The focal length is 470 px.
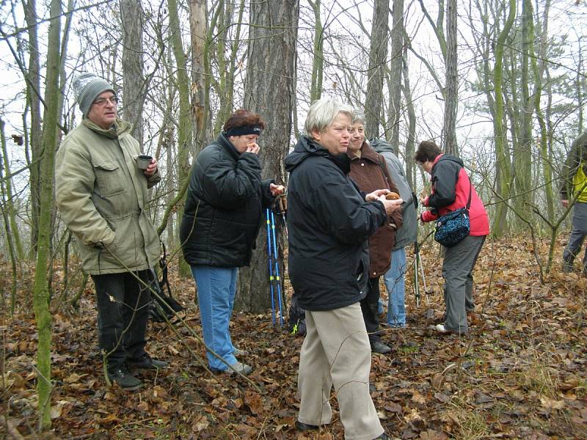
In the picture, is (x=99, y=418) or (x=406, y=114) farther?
(x=406, y=114)

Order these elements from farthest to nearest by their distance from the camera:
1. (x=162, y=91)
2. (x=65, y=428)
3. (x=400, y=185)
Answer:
1. (x=162, y=91)
2. (x=400, y=185)
3. (x=65, y=428)

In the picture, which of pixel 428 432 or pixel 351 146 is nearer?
pixel 428 432

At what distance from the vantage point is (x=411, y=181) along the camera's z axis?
16391 mm

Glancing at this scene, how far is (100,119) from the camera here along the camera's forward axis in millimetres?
3598

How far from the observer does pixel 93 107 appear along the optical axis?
3561 mm

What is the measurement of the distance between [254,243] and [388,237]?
4.33 feet

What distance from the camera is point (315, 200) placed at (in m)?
2.72

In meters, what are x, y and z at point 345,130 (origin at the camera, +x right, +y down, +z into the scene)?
(0.32, -0.54, 2.89)

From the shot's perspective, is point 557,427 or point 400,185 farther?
point 400,185

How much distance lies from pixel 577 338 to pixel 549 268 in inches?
85.7

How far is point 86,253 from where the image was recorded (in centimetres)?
350

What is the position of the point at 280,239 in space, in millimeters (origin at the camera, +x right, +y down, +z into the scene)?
(-144, 218, 5328)

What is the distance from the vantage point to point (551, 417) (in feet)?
10.4

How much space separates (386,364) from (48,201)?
3.04 meters

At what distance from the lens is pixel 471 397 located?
3.53 metres

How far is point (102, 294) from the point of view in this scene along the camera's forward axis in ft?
11.7

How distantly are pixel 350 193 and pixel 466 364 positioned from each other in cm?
236

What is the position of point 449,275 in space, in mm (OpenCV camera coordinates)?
(1588, 564, 4828)

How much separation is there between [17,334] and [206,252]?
2469 mm

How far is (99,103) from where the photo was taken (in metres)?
3.55

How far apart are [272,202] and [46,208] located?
82.6 inches

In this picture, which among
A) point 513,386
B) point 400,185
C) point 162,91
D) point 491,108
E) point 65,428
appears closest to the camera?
point 65,428
